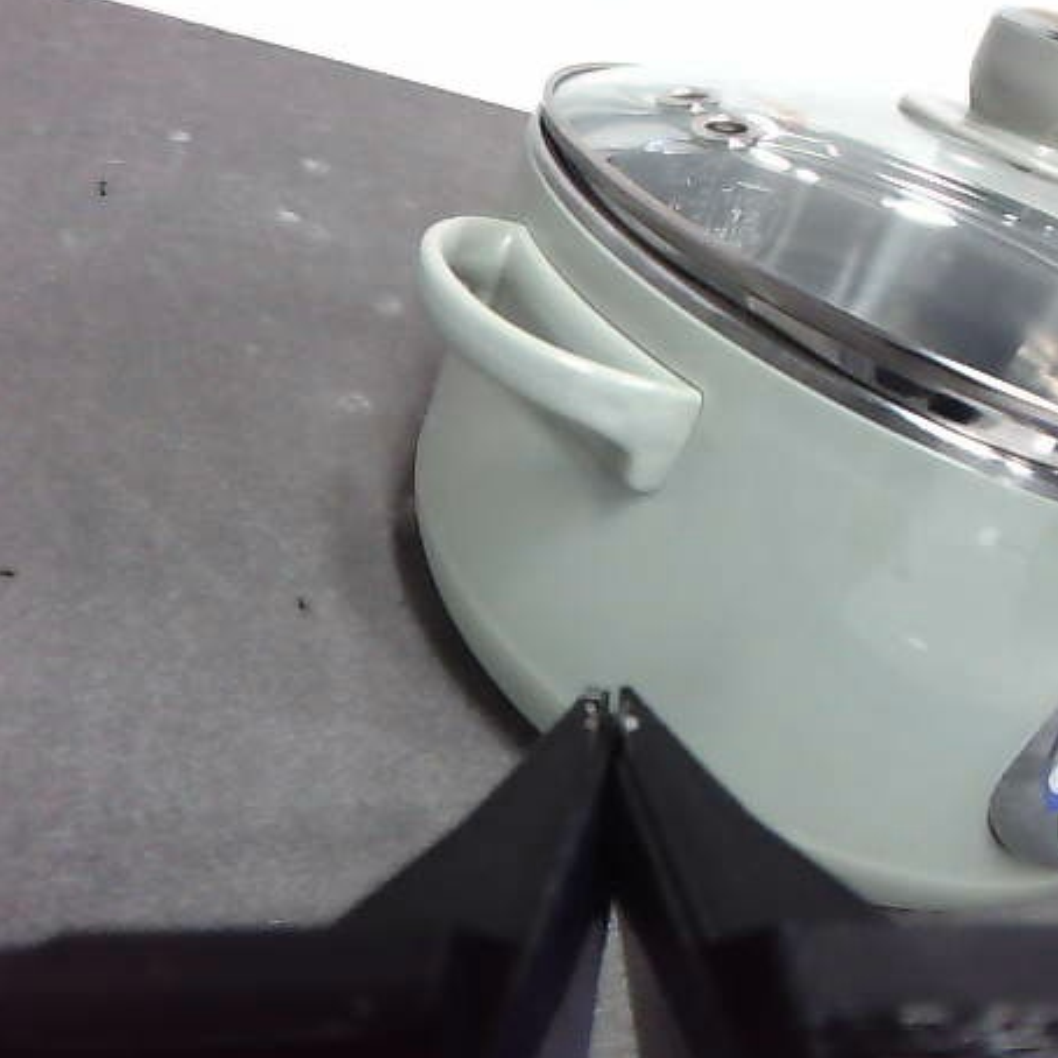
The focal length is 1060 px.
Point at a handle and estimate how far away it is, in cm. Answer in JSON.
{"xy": [579, 369], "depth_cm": 19.3}
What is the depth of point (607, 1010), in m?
0.230
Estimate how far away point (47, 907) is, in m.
0.208
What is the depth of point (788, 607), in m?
0.209
